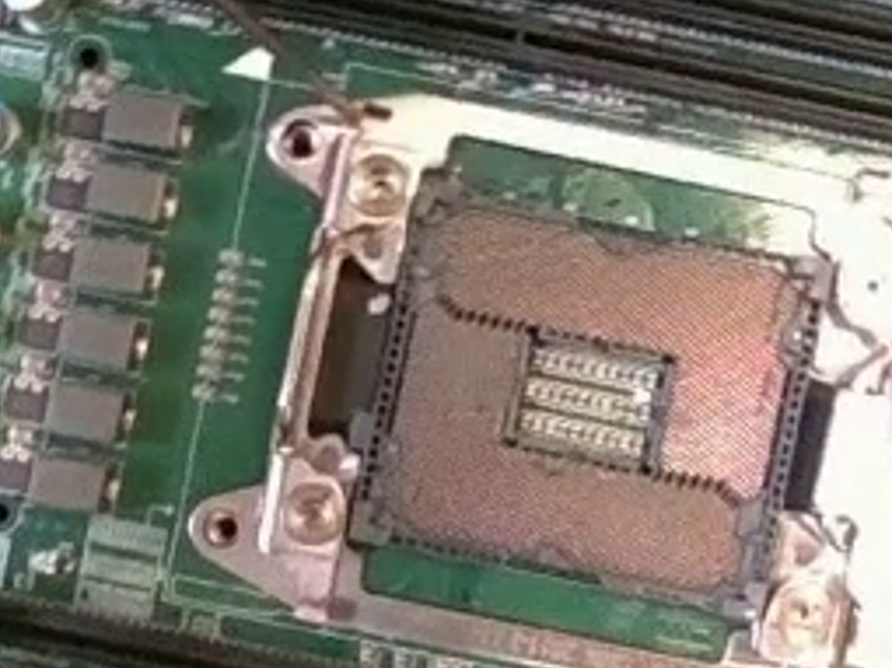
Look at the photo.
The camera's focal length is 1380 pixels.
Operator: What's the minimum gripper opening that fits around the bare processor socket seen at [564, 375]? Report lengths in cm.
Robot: 6
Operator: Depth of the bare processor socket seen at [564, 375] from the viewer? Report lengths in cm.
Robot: 19
